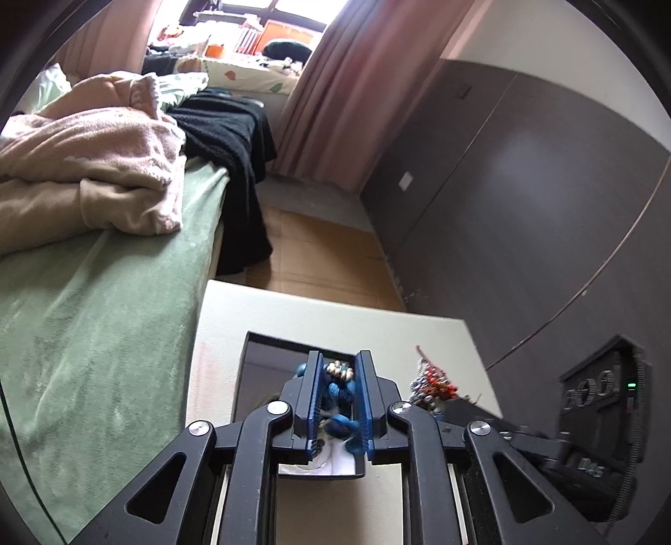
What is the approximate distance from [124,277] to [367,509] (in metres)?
0.361

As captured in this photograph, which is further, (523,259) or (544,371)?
(523,259)

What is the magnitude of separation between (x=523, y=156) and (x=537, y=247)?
0.332 m

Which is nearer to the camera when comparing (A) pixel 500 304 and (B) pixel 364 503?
(B) pixel 364 503

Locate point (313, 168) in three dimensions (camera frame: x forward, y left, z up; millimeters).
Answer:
(1444, 151, 752)

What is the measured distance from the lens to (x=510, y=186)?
0.676m

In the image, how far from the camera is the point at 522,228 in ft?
2.080

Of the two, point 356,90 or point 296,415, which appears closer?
point 296,415

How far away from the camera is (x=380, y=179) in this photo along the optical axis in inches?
57.82

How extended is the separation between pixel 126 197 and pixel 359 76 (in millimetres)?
1359

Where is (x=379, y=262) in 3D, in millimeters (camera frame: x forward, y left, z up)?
(1283, -209, 148)

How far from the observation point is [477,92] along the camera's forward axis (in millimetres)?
775

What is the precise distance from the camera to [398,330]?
36.2 cm

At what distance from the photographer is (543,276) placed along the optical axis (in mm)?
560

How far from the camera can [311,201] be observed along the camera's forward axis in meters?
1.412

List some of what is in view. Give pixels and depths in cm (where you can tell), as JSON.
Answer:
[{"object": "green blanket-covered bed", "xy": [84, 319]}, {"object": "box", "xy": [269, 369], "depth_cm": 21.1}]

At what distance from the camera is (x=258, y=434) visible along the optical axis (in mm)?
66

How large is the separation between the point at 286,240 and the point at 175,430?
992 millimetres
